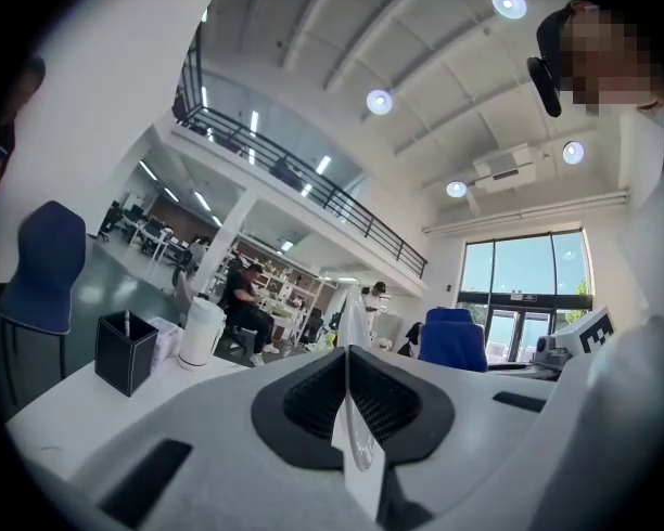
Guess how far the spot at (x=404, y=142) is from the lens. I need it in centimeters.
392.5 cm.
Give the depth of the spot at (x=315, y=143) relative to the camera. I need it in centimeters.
472.1 cm.
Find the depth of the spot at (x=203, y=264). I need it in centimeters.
238.3 cm.
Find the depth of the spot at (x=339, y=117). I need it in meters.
3.655 m.
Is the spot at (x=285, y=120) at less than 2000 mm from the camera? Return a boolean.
False
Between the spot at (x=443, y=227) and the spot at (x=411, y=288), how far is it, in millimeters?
2392 mm.
